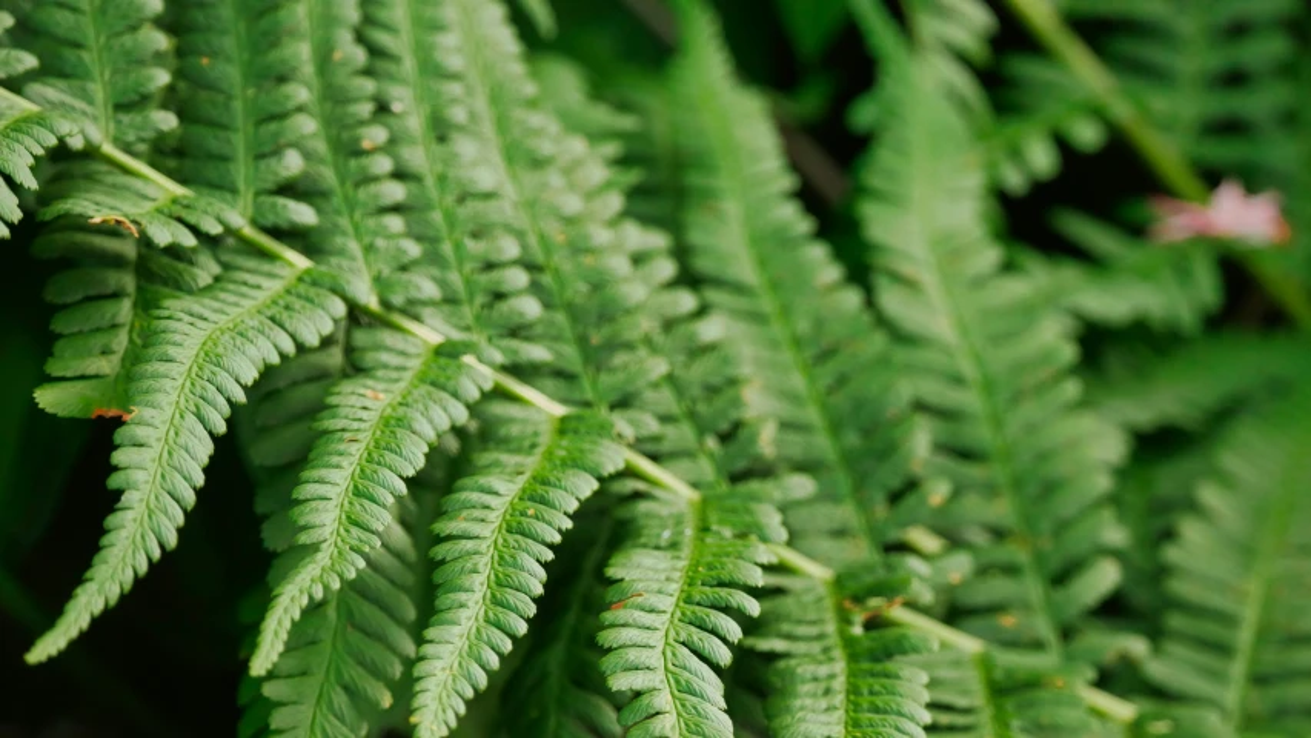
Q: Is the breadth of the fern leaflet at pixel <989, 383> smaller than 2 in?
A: Yes.
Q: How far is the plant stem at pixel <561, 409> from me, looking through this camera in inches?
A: Looking through the camera, the plant stem at pixel <561, 409> is about 8.3 in away.
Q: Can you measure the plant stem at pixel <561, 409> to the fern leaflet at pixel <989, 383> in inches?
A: The 3D distance between the plant stem at pixel <561, 409> and the fern leaflet at pixel <989, 383> comes to 2.9 in.
